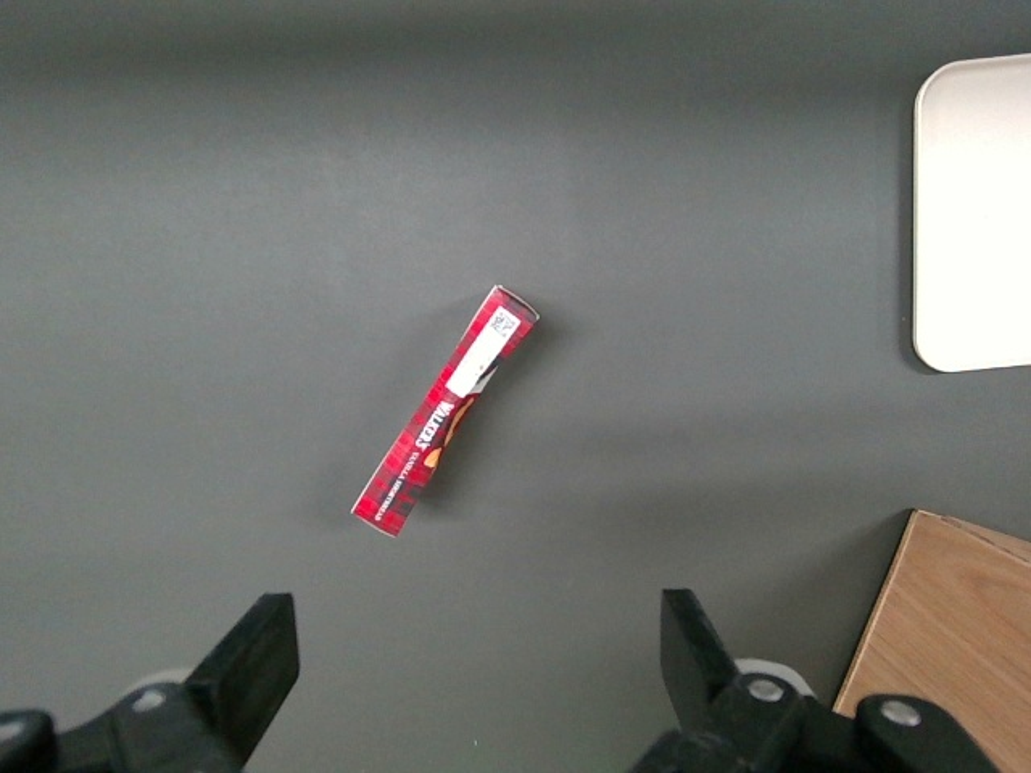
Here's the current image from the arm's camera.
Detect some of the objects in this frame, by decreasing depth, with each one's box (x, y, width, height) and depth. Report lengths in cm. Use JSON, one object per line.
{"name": "white tray", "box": [913, 55, 118, 317], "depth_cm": 54.3}
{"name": "brown wooden box", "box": [834, 511, 197, 262], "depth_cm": 50.4}

